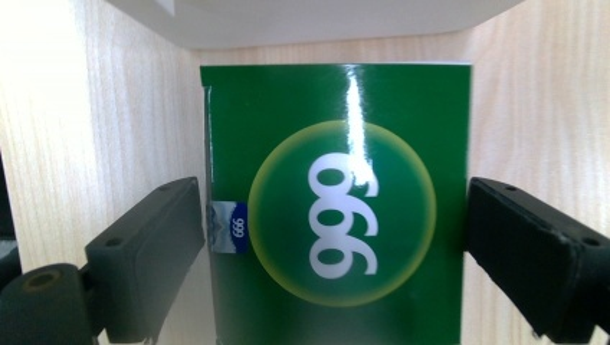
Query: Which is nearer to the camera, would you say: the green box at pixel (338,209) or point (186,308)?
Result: the green box at pixel (338,209)
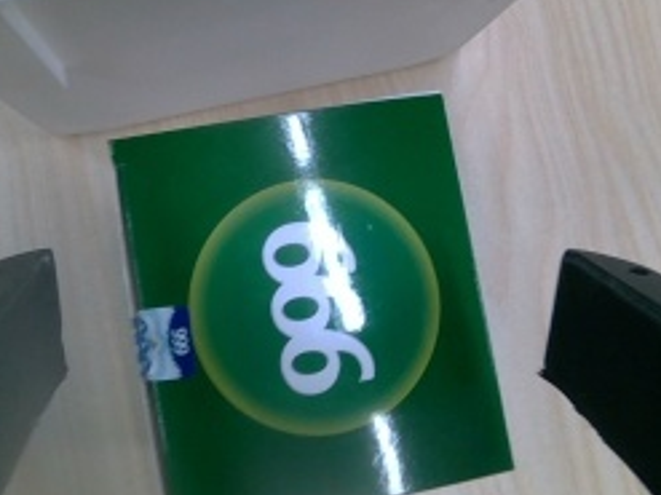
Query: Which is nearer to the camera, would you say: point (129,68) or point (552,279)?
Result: point (129,68)
